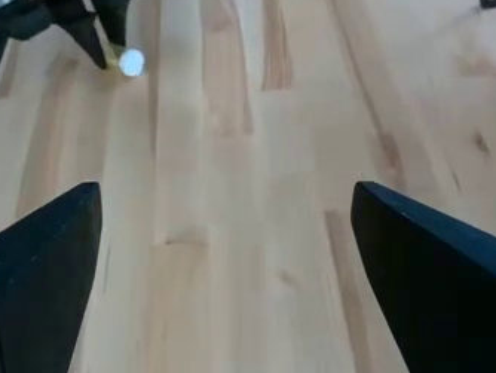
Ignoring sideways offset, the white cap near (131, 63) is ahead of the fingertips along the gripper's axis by 0.385 metres.
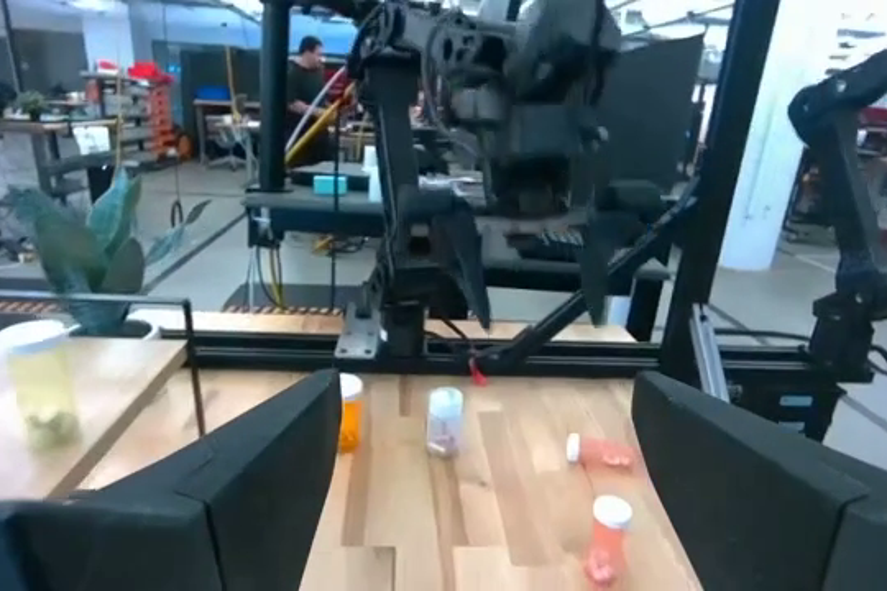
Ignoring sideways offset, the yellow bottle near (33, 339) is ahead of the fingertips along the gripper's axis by 0.130 metres.
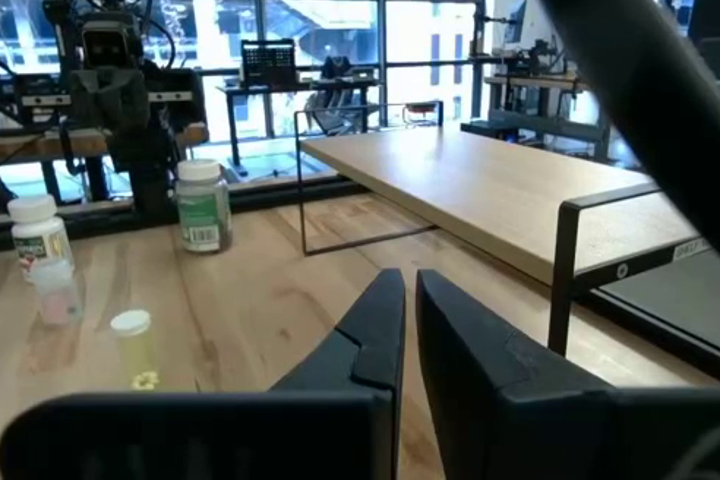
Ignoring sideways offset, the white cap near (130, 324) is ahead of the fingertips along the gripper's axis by 0.199 metres.
